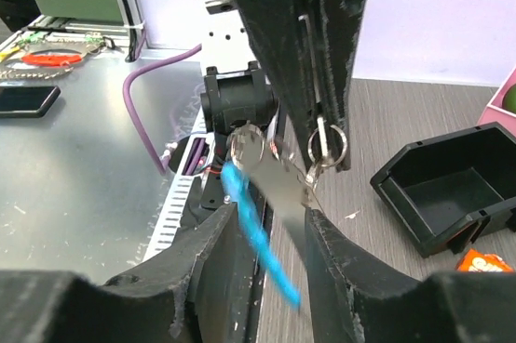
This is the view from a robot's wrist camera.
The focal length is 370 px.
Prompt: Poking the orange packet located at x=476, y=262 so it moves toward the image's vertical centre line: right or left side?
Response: Right

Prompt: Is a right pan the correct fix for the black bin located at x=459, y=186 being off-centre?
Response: Yes

